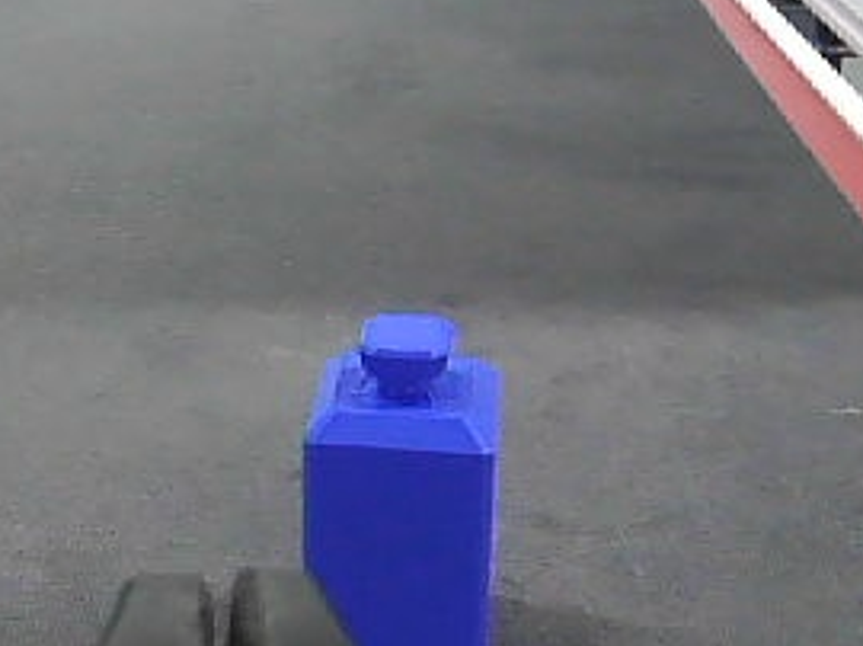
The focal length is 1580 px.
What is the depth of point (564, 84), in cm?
90.9
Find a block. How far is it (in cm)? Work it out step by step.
Location: (407, 513)
Edges: (305, 503), (497, 503)
Span in pixels = 497 − 305 = 192 px
Physical span ≈ 4.6 cm
Depth = focal length × physical span ÷ span in pixels = 1580 × 4.6 ÷ 192 = 37.9 cm
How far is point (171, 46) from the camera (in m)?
1.009
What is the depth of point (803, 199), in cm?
72.5
